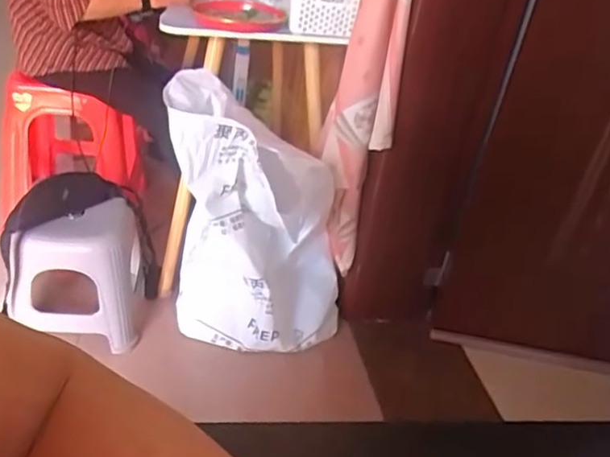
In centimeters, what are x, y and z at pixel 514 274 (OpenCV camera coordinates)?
(53.0, 11.7, 158.1)

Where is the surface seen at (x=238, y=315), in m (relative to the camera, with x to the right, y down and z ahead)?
(-0.161, 0.212, 1.435)

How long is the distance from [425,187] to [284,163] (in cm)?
51.1

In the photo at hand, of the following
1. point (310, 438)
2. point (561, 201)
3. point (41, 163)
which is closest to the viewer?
point (310, 438)

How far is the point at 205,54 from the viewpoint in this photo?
4.325 feet

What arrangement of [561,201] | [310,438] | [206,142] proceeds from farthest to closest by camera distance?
[561,201], [206,142], [310,438]

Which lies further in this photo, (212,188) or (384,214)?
(384,214)

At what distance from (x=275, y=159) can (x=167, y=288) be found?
54.9 cm

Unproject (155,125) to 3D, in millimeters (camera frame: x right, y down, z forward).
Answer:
(-393, -271, 1528)

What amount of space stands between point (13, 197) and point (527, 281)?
1404 millimetres

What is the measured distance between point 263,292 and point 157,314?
37.4cm

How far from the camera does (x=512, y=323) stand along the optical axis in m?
1.610

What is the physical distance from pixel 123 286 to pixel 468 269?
891mm

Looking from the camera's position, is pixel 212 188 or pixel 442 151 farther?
pixel 442 151

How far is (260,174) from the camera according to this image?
128.8cm

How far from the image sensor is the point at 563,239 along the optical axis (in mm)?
1525

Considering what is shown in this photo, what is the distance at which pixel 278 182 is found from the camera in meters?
1.297

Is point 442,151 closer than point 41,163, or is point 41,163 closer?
point 442,151

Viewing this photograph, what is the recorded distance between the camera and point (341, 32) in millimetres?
1294

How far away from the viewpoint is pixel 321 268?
151.8 cm

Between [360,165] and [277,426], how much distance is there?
3.430 feet

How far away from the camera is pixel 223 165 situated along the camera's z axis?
4.212 ft

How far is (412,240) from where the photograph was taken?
5.350 feet
